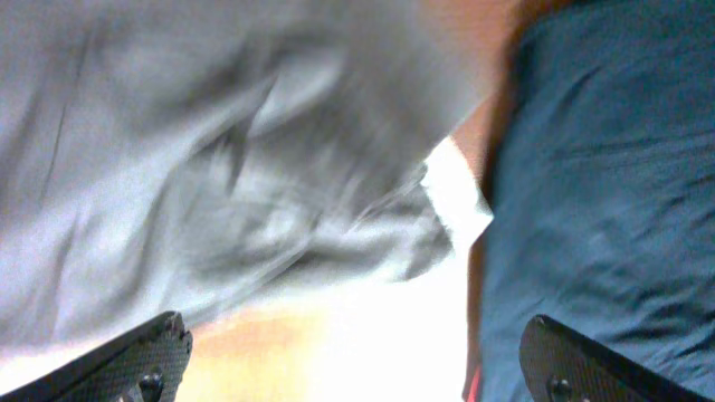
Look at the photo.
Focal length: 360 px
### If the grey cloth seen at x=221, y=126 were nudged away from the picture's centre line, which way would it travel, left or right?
left

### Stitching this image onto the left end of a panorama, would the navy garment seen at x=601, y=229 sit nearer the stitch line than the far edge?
yes

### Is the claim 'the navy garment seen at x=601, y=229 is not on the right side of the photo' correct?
no

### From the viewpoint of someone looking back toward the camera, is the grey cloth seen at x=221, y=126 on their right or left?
right

